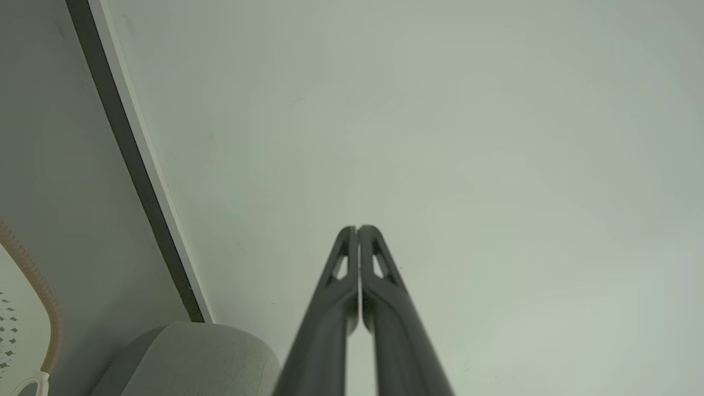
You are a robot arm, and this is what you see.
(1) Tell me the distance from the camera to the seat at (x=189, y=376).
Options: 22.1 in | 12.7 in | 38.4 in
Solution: 22.1 in
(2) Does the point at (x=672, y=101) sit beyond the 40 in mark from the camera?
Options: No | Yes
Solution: No
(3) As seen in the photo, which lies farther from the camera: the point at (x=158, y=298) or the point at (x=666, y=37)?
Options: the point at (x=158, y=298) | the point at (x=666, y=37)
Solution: the point at (x=158, y=298)
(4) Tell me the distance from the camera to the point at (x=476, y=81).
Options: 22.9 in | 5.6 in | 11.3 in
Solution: 22.9 in
